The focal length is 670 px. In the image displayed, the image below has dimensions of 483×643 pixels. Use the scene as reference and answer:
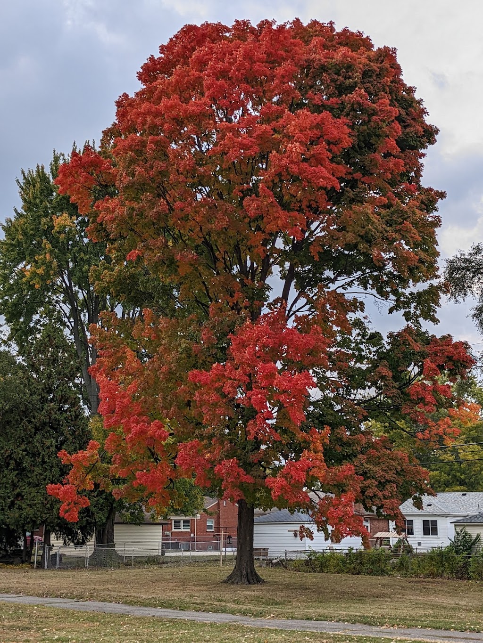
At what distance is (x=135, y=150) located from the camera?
19.2 metres

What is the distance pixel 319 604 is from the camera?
15.7 m

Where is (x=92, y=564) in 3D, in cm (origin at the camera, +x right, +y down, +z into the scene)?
(-747, 1215, 3353)

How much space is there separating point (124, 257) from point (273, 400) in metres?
7.60

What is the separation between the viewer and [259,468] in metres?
17.2

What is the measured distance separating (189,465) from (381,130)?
10417 millimetres

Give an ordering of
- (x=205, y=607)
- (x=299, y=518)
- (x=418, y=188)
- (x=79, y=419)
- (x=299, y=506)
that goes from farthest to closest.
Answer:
(x=299, y=518) > (x=79, y=419) > (x=418, y=188) > (x=299, y=506) > (x=205, y=607)

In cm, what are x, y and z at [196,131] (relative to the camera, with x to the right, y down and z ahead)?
(-126, -537, 1889)

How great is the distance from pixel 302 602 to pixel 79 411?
2151 centimetres

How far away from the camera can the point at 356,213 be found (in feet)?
57.7

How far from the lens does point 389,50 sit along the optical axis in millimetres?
19984

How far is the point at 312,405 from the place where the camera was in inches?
733

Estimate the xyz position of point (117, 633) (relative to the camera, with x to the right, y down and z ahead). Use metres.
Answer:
(-1.96, 4.95, 10.63)

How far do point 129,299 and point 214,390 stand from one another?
5.65m

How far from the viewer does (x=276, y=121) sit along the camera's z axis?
61.4 feet

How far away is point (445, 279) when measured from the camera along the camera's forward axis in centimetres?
2281

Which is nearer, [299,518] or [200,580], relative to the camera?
[200,580]

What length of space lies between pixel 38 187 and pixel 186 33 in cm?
1668

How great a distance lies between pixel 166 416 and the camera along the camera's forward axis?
18312 mm

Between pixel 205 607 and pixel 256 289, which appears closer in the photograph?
pixel 205 607

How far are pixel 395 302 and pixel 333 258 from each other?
2628 millimetres

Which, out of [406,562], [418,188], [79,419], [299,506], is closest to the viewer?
[299,506]

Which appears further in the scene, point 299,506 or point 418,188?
point 418,188
